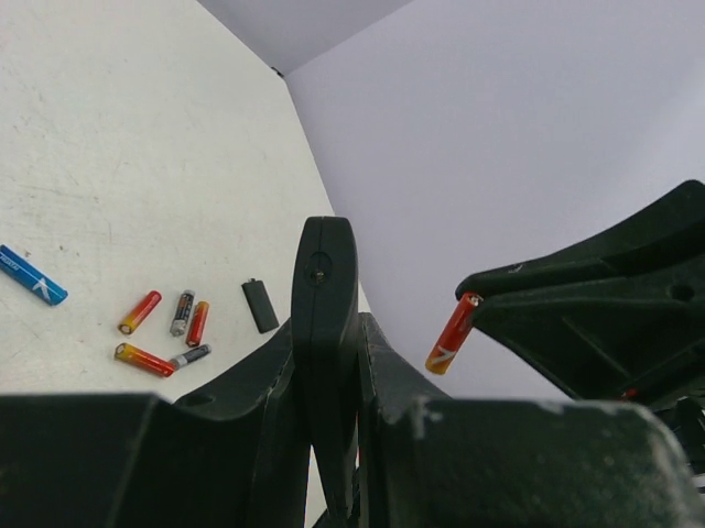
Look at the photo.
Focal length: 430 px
> depth of the point at column 228, row 161
Tell me briefly.
I'd say 534 millimeters.
> Looking at this photo, what's the depth of the remote control at column 260, row 306? Tell me briefly.
The remote control at column 260, row 306 sits about 464 millimeters away.
> what depth is the point at column 296, row 261 at
Tell me briefly.
Looks like 93 millimeters.
> Now find how far the remote control at column 260, row 306 is from the point at column 228, row 161. Tell me briefly.
Around 195 millimeters.
